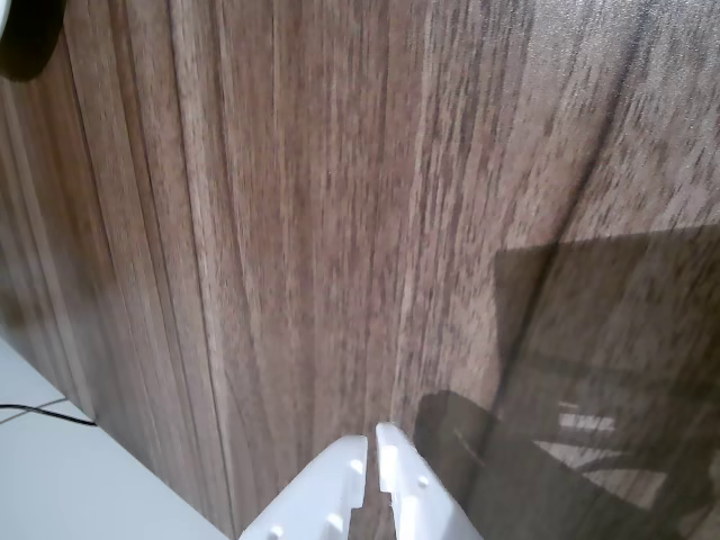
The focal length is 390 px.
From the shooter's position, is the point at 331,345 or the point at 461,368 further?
the point at 331,345

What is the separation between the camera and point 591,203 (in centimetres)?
8.6

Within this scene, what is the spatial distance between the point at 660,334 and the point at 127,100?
0.207 meters

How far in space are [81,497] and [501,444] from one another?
33.8cm

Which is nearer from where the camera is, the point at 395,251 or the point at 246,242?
the point at 395,251

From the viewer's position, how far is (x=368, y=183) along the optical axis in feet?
0.383

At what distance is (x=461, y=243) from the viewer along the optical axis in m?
0.106

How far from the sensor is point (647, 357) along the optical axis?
0.294 ft

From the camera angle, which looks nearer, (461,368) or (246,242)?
(461,368)

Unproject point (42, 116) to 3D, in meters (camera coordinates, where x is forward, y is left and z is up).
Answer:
(0.227, 0.166, 0.104)

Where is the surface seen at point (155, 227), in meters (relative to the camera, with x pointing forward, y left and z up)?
(0.194, 0.086, 0.033)

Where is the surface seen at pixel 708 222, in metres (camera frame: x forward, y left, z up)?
(0.076, -0.075, 0.014)

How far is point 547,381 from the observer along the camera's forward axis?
10.5cm

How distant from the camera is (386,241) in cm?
12.0

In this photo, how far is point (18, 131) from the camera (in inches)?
9.96

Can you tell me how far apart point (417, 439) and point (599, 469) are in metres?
0.053

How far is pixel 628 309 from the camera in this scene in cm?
8.9

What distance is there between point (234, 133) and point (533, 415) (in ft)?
0.439

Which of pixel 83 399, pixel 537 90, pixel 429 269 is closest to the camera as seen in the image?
pixel 537 90

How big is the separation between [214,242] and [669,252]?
15.1 centimetres

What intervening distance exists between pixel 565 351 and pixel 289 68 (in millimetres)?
112

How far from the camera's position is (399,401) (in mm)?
138

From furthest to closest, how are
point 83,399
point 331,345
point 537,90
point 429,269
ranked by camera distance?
1. point 83,399
2. point 331,345
3. point 429,269
4. point 537,90
